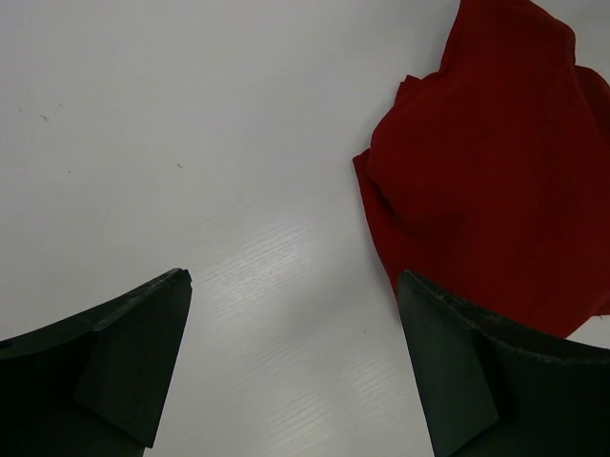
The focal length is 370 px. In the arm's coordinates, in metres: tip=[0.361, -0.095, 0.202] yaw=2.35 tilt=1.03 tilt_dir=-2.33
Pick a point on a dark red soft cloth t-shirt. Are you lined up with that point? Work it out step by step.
Dark red soft cloth t-shirt: at (483, 170)
Where the gripper would land, going straight down: (313, 281)
Offset right in the picture ≈ 0.143 m
Offset up in the picture ≈ 0.089 m
Picture right, in the arm's axes = (cos(yaw), sin(yaw)) = (cos(2.35), sin(2.35)) = (-0.703, 0.711)
Picture up, in the arm's axes = (-sin(yaw), cos(yaw)) = (-0.711, -0.703)
Move = offset right * picture right + offset up * picture up = 0.143 * (-0.703, 0.711) + 0.089 * (-0.711, -0.703) = (-0.164, 0.039) m
Goal = tip + move = (0.361, -0.095) + (-0.164, 0.039) = (0.197, -0.056) m
Distance to move = sqrt((-0.164)^2 + 0.039^2) = 0.169 m
Lined up (within 0.02 m)? 0.169 >= 0.02, so no
